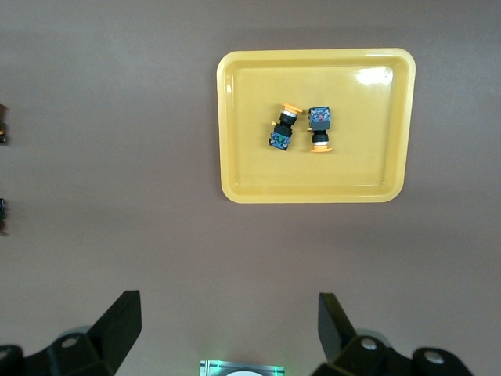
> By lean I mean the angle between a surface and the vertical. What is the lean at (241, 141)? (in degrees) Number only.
89
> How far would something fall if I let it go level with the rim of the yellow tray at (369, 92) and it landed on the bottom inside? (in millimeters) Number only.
24
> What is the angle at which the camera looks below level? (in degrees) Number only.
76
